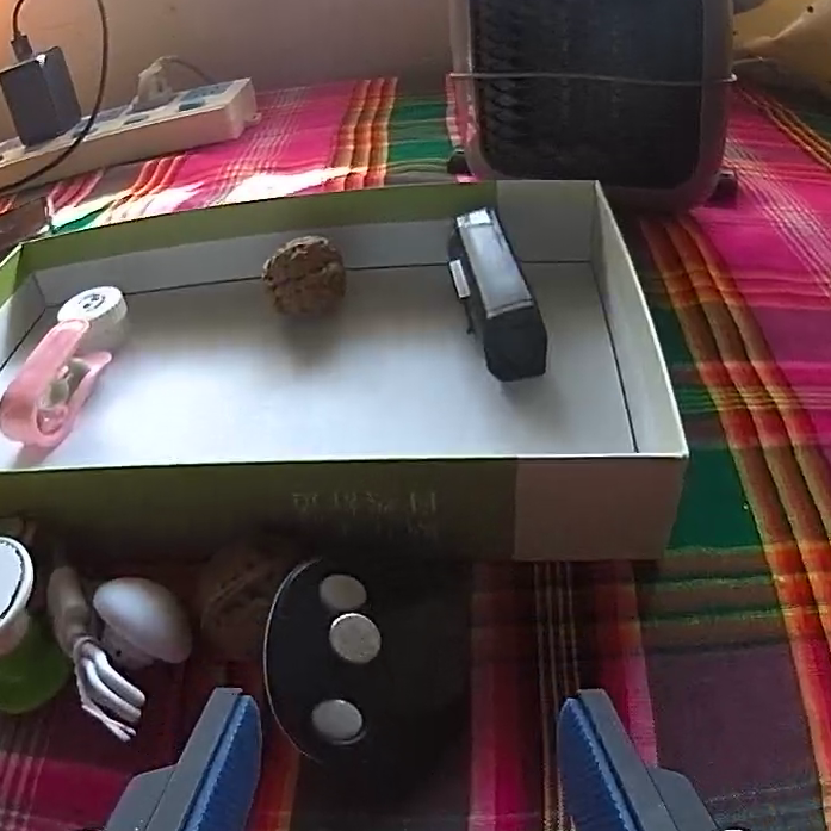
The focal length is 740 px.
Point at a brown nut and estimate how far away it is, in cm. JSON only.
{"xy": [303, 273], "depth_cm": 23.8}
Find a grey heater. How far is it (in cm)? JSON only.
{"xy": [593, 68], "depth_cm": 24.3}
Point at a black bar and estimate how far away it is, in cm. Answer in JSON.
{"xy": [502, 295], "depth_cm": 20.8}
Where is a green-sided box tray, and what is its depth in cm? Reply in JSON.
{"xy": [289, 503], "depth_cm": 16.6}
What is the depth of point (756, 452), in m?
0.193
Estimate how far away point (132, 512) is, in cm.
17.4
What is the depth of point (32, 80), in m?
0.397
